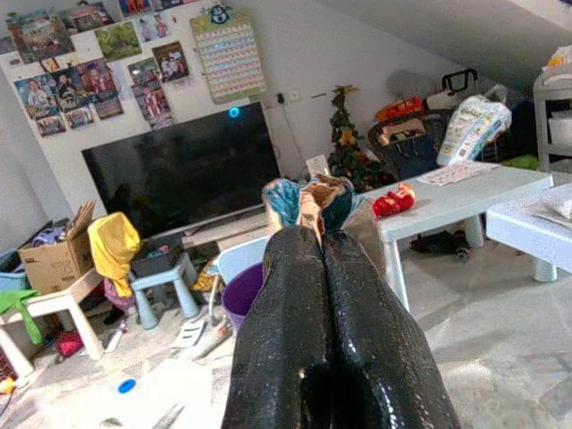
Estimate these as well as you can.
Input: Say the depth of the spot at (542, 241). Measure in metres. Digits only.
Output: 0.487
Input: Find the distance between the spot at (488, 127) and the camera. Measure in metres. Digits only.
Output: 1.788
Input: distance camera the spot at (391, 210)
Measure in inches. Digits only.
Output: 52.3
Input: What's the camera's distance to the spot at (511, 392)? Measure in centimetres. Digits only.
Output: 102.1
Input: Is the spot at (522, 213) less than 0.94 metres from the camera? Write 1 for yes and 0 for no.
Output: 1
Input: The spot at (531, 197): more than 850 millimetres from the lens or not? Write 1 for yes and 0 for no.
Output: 0
